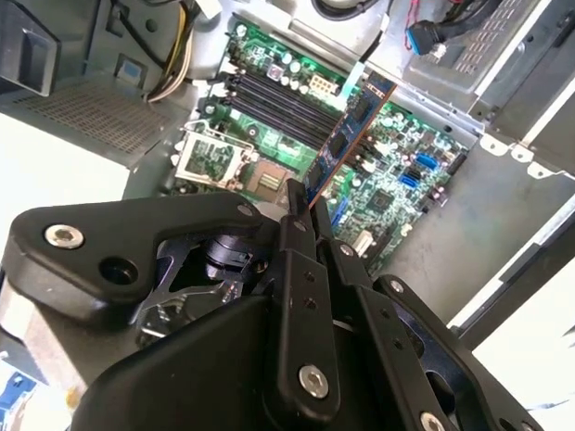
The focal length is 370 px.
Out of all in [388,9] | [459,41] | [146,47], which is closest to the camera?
[459,41]

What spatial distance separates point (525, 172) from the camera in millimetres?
283

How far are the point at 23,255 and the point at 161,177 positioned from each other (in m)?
0.29

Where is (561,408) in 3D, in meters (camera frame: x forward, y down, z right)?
(0.594, 0.315, 0.447)

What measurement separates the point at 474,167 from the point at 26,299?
0.36 metres

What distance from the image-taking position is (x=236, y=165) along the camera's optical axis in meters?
0.35

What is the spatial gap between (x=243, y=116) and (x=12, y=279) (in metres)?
0.29

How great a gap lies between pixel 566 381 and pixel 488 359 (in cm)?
15.6

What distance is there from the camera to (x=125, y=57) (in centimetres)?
32.1

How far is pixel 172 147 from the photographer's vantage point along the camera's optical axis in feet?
1.05

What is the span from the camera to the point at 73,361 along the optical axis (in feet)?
0.20

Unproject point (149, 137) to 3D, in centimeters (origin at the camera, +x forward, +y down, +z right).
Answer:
(26.0, -5.5, -9.8)

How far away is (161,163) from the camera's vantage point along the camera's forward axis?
0.31 m

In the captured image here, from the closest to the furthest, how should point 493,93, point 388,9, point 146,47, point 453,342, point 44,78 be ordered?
1. point 453,342
2. point 44,78
3. point 388,9
4. point 146,47
5. point 493,93

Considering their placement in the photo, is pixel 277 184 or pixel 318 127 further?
pixel 277 184

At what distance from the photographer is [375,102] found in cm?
13.8

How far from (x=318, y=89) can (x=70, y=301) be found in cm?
28.8

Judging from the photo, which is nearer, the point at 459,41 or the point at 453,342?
the point at 453,342

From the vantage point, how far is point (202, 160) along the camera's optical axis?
1.170ft

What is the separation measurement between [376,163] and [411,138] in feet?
0.13

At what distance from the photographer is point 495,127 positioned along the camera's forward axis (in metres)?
0.34

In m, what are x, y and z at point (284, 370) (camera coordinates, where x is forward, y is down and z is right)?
(0.062, 0.026, -0.001)
